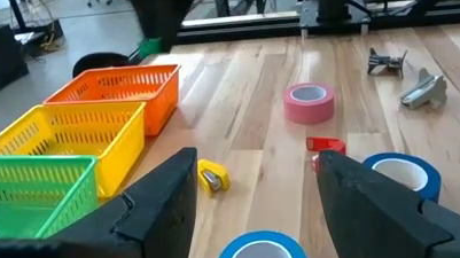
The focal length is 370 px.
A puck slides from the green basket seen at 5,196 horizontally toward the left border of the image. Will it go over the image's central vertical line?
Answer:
no
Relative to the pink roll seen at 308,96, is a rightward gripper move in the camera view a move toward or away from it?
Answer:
toward
